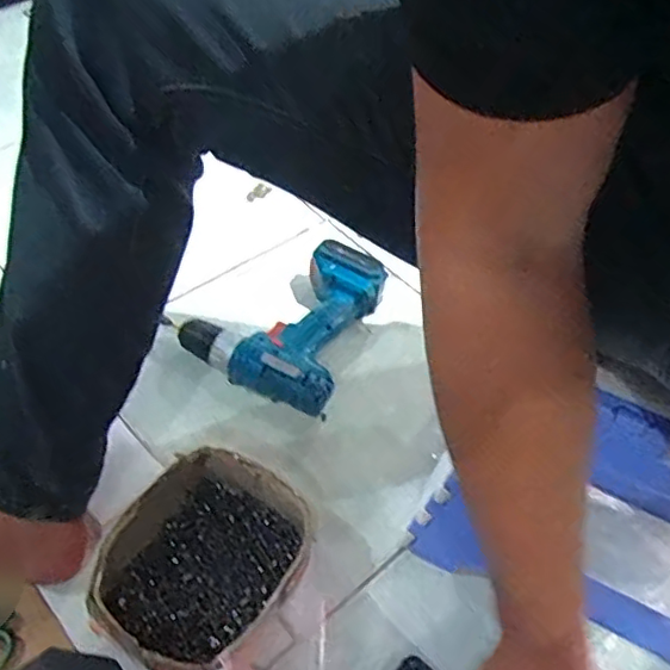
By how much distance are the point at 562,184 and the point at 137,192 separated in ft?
0.930

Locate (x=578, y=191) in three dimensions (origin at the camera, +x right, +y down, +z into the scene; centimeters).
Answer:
(10.7, -6.4, 31.0)

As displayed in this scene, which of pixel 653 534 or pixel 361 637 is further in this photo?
pixel 653 534

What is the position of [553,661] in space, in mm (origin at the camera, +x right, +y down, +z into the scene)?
(123, 184, 397)

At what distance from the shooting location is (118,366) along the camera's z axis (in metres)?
0.542

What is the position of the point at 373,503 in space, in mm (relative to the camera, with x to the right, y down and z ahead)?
(38, 171, 698)

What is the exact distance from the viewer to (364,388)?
0.777 meters

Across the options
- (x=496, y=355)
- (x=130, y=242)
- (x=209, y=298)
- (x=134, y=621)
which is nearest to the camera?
(x=496, y=355)

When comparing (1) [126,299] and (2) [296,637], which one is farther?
(2) [296,637]

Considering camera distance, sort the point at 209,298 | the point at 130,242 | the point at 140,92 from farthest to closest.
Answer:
the point at 209,298
the point at 130,242
the point at 140,92

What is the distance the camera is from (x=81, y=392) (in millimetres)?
531

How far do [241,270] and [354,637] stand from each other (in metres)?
0.479

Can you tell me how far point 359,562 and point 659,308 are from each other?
1.270 feet

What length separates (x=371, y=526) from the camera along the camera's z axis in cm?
68.3

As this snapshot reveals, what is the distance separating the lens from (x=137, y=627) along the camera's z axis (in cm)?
56.1

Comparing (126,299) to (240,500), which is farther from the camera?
(240,500)

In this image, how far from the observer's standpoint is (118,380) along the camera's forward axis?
548 mm

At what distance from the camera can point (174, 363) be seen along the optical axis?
2.537ft

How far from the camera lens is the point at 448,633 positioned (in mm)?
615

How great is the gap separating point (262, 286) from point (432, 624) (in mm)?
485

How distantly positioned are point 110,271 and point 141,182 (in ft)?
0.235

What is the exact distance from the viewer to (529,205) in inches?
11.98

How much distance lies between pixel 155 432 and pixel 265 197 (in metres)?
0.419
